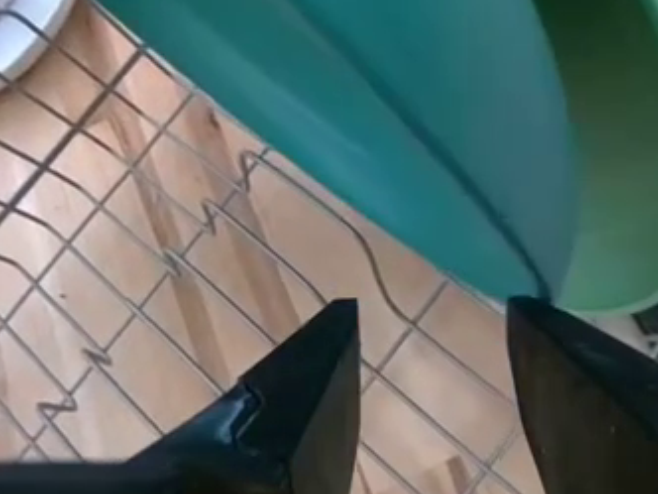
Operator: please estimate depth for the spot at pixel (601, 423)
Robot: 2.8 inches
Operator: What depth would a depth sensor at the camera report for the spot at pixel (82, 371)?
Robot: 14.4 inches
Operator: The spot at pixel (42, 125) — depth?
Robot: 16.6 inches
Operator: how far between the spot at pixel (542, 377) and the spot at pixel (157, 133)
Robot: 13.3 inches
